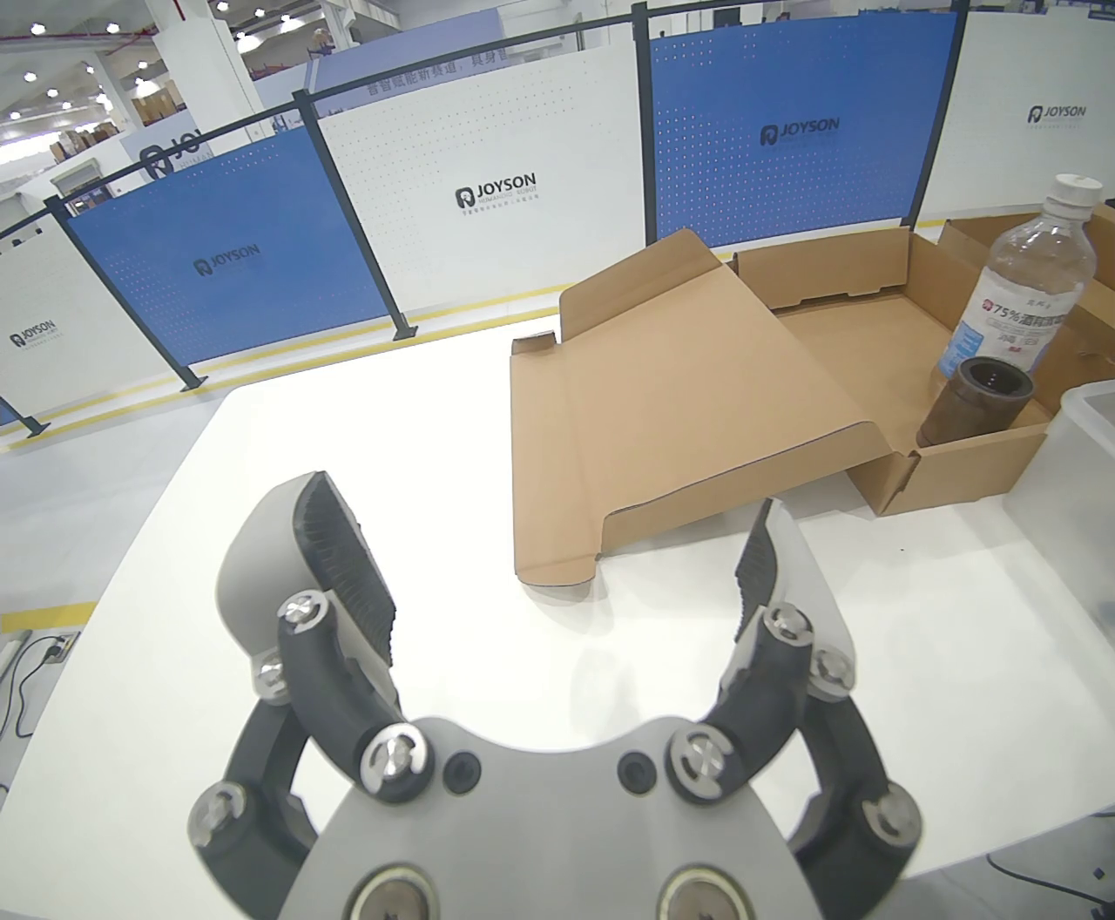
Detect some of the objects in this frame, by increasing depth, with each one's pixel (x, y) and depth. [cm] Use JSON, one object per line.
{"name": "dark brown cylinder", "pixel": [983, 395], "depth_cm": 26.5}
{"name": "open cardboard box", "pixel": [680, 386], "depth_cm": 36.9}
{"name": "blue partition panel", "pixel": [770, 129], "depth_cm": 160.2}
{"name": "white partition panel", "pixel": [518, 179], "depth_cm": 185.8}
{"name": "blue partition panel", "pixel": [253, 246], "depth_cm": 204.1}

